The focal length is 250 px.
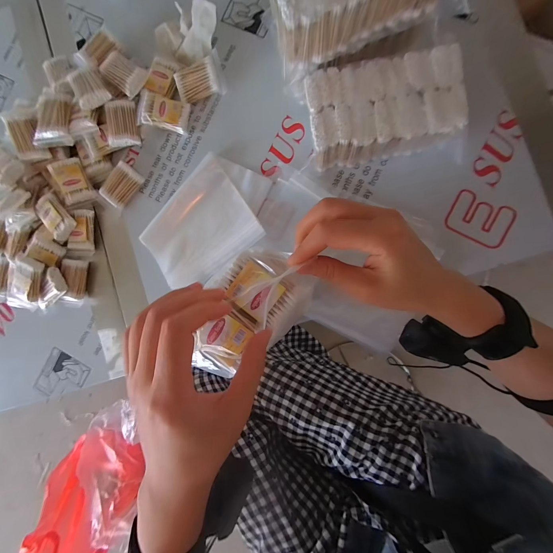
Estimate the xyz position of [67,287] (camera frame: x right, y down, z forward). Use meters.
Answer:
(-0.389, 0.021, 0.467)

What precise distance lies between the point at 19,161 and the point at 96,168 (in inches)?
4.55

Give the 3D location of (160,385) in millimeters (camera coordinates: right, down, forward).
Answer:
(-66, 62, 143)

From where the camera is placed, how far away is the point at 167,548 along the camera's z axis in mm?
171

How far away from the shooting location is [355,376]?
413 mm

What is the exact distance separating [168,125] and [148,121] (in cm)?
3.3

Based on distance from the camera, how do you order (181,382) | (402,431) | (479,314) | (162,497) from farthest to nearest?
(402,431) > (479,314) > (162,497) > (181,382)

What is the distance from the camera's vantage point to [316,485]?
37.7cm

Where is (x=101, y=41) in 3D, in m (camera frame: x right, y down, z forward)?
(-0.309, -0.415, 0.444)

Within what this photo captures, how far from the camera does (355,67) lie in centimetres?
35.6

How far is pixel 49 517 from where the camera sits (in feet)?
2.652

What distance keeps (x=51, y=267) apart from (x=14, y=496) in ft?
4.455

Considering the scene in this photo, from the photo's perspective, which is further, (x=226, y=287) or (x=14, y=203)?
(x=14, y=203)

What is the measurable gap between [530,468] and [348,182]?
1.521 ft

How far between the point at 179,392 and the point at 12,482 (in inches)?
64.28

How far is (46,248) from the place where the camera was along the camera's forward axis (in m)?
0.454

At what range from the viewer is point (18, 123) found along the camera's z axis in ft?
1.395

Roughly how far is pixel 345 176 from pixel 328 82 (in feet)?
0.443

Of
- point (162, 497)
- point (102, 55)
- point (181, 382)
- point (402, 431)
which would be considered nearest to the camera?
point (181, 382)

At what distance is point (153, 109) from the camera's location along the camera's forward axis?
43.3 cm

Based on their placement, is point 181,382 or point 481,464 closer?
point 181,382

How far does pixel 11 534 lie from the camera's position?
109.9 cm

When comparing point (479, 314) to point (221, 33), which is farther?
point (221, 33)
